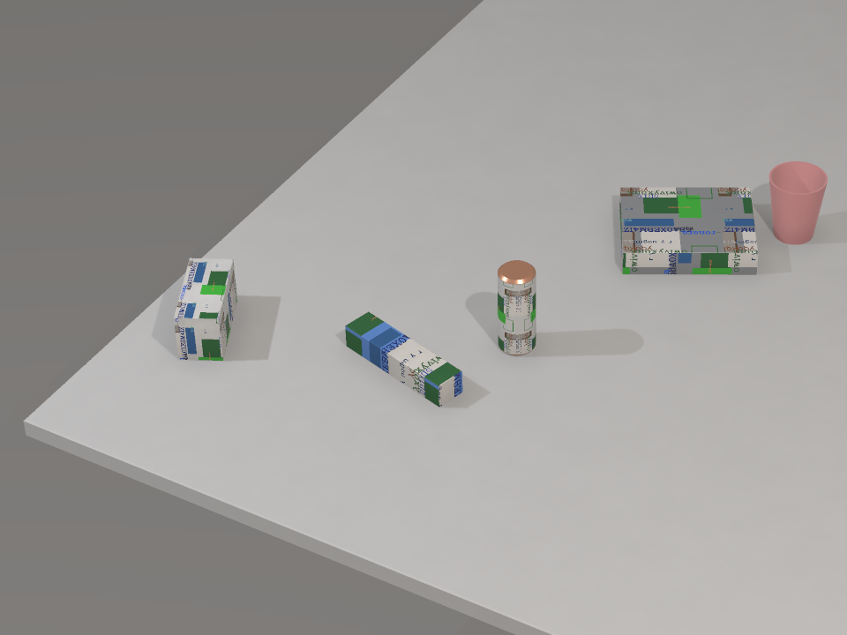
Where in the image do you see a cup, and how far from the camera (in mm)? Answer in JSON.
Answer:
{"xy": [796, 200], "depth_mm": 3313}

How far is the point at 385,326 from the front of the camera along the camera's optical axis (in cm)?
318.8

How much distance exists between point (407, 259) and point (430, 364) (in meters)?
0.297

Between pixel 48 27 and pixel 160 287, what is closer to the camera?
pixel 160 287

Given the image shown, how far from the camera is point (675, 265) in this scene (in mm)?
3316

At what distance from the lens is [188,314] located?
316.1cm

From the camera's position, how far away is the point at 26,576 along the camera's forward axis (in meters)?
3.871

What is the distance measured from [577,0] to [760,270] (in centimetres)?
81.6

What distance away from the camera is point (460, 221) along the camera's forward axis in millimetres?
3445

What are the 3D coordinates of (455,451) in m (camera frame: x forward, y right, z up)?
(3.037, 0.043, -0.179)

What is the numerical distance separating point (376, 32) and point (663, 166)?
180.4 centimetres

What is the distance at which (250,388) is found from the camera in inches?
124.05

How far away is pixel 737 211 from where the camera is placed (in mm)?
3378

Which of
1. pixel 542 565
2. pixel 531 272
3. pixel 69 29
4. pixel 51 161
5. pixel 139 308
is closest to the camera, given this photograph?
pixel 542 565

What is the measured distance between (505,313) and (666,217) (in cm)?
36.4

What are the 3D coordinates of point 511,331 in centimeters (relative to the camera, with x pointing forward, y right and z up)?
(316.0, 12.2, -1.9)

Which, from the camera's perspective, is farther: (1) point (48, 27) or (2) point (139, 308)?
(1) point (48, 27)

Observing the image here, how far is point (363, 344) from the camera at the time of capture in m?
3.181
